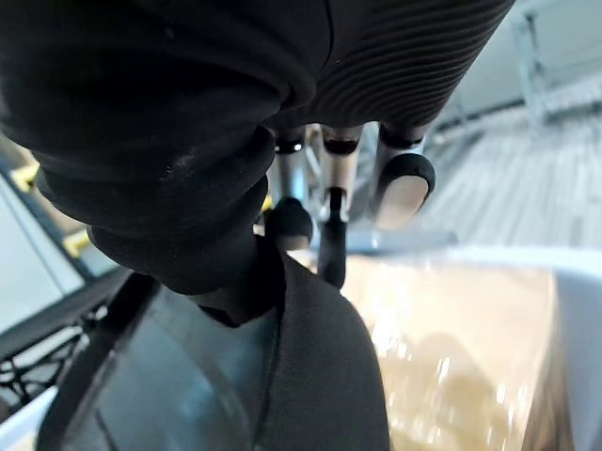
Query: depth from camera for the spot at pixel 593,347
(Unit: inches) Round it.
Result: Measured from the camera, the spot at pixel 593,347 is 5 inches away.
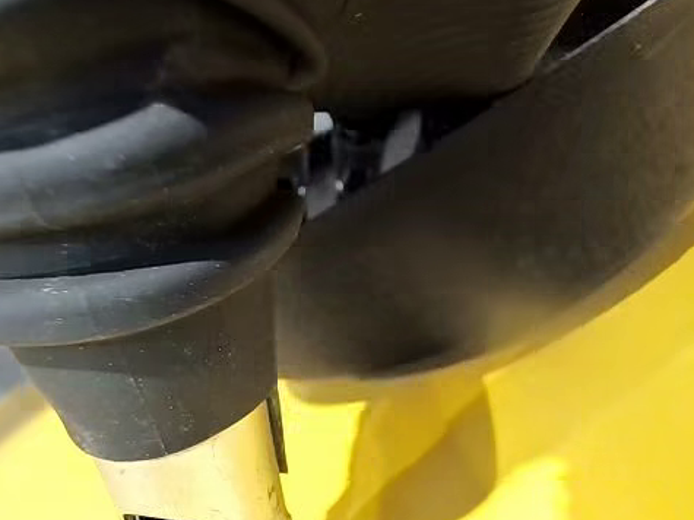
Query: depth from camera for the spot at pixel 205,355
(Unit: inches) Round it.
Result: Measured from the camera, the spot at pixel 205,355 is 2 inches away.
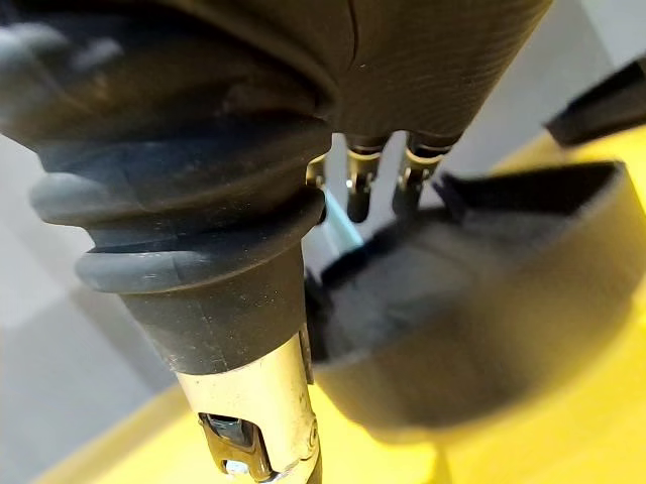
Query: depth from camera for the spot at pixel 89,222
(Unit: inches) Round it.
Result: Measured from the camera, the spot at pixel 89,222 is 2 inches away.
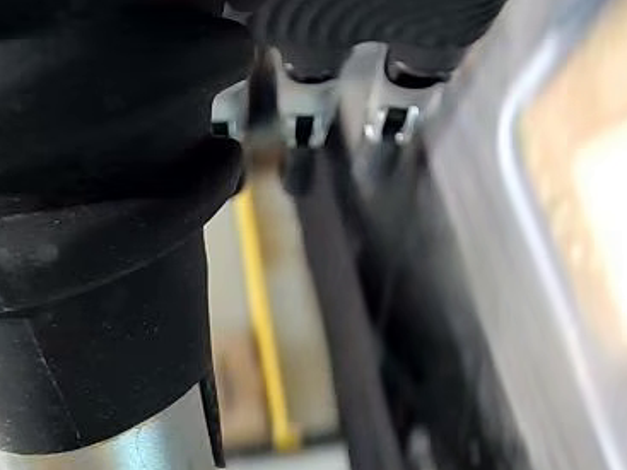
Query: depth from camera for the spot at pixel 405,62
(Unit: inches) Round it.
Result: Measured from the camera, the spot at pixel 405,62 is 5 inches away.
